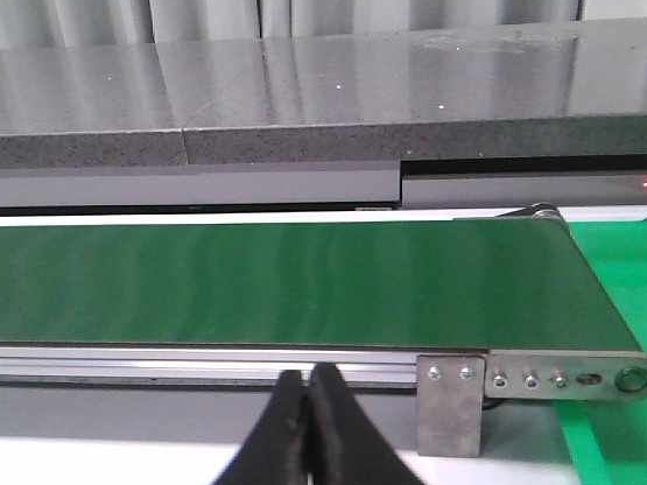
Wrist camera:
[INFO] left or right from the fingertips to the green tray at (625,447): right
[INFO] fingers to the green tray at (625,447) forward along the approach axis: 16 centimetres
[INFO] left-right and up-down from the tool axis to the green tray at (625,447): right by 17 centimetres, down by 14 centimetres
